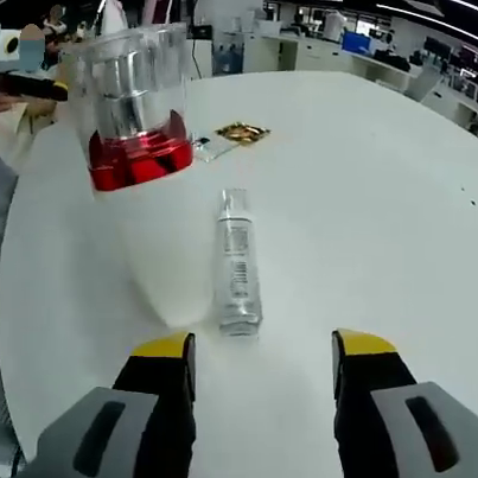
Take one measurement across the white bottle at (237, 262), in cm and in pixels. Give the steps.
Real size ≈ 2.6 cm
Edge pixels: (217, 262), (255, 262)
Size in pixels = 255 − 217 = 38 px
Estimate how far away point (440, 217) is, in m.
0.261
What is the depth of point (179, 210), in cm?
23.6
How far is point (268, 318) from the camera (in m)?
0.167
